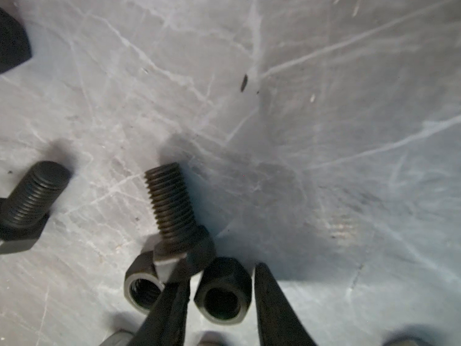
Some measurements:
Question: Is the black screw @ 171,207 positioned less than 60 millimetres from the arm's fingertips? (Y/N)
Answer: Y

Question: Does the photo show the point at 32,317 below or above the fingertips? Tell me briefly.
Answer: The point at 32,317 appears below the fingertips in the photo.

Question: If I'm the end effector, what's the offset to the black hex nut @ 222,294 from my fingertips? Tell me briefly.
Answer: Head 1 millimetre right, 11 millimetres down and 2 millimetres back.

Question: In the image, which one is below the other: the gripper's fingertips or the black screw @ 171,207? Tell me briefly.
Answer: In the image, the gripper's fingertips are below the black screw @ 171,207.

